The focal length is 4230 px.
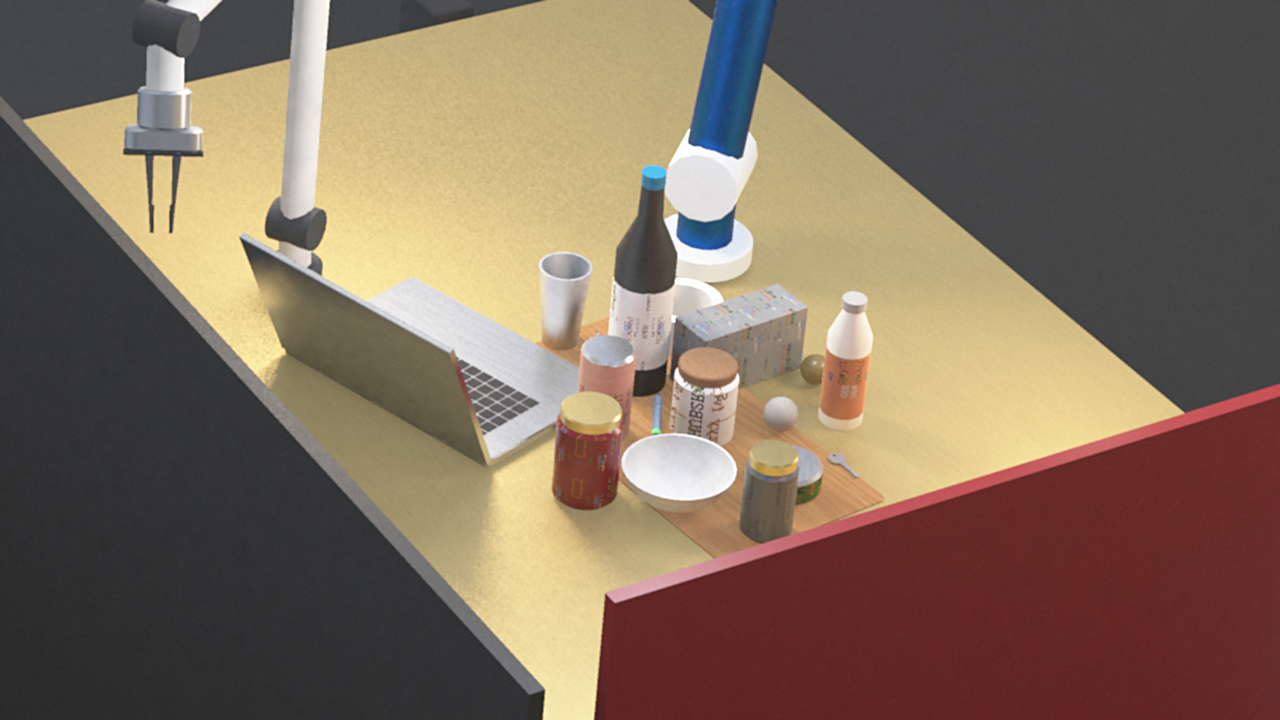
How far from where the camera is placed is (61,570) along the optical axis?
552.8 cm

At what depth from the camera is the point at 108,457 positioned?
5289mm

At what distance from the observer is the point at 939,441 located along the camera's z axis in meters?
5.18

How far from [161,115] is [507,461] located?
23.29 inches

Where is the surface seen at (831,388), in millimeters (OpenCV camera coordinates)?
(233, 35, 5156)

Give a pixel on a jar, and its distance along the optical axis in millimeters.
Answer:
(587,451), 4945 millimeters

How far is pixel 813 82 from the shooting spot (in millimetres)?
7749

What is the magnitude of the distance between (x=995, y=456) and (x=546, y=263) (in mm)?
607

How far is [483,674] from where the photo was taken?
4.51 m

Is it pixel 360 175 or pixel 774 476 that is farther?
pixel 360 175

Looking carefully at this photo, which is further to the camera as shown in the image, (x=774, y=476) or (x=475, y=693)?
(x=774, y=476)

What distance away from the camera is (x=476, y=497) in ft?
16.42

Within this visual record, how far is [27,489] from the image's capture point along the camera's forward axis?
556.4cm

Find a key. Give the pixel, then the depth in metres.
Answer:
(841,461), 5.117 metres

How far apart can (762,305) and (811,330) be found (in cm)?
15.2

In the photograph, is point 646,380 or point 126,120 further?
point 126,120

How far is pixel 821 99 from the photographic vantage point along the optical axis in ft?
25.26

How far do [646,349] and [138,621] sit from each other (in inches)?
29.36

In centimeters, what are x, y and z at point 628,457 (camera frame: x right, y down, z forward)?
(-1.4, 11.6, 502.9)
